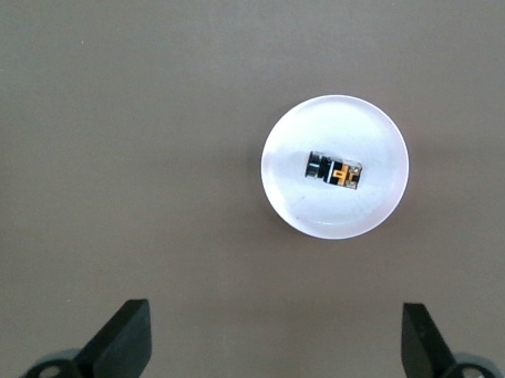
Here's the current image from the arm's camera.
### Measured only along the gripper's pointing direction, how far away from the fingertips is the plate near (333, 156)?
39.2 centimeters.

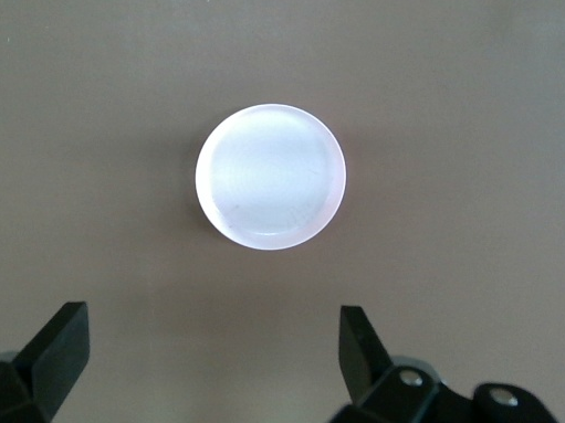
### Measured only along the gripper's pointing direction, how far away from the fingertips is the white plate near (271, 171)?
38.0 centimeters.

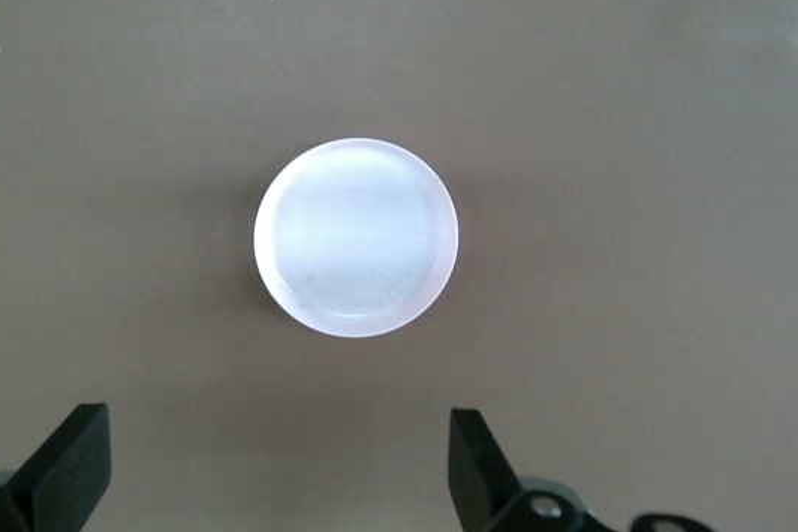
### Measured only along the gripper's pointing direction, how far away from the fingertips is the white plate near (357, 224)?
37.7 centimeters.

